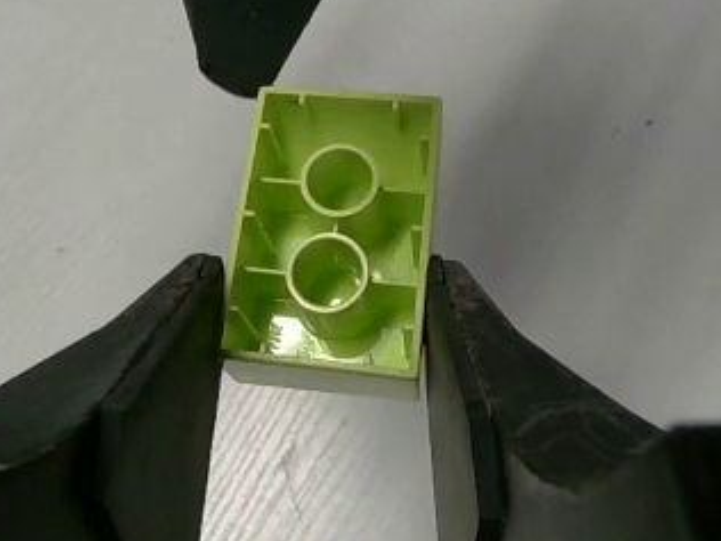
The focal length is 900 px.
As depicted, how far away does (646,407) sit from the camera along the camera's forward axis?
0.354m

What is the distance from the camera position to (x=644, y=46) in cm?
41.9

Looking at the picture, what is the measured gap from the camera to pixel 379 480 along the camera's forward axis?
348 mm

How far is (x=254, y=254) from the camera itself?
146 mm

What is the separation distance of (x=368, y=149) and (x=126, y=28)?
324 millimetres

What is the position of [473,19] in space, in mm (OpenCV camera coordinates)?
(55, -123, 429)

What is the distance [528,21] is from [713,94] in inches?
3.66

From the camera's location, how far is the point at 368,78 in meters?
0.418

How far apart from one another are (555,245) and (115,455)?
317 mm

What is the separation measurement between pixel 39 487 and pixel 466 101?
0.365 meters

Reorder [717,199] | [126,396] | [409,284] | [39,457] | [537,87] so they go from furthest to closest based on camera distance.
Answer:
[537,87]
[717,199]
[409,284]
[126,396]
[39,457]

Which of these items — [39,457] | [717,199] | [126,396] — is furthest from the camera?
[717,199]

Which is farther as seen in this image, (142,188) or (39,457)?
(142,188)

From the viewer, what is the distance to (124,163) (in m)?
0.406

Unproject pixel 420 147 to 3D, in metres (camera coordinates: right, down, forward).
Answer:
(0.010, -0.021, 0.149)

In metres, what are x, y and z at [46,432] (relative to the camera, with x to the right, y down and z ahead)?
(-0.027, 0.014, 0.078)

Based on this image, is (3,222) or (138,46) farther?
(138,46)

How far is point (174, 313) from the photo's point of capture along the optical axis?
0.116m

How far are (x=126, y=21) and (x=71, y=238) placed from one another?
12.0 centimetres

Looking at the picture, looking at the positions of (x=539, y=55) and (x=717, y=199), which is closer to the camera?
(x=717, y=199)

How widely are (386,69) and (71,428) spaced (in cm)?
36.1

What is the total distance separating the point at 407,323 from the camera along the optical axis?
0.462 ft

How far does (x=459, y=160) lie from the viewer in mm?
399
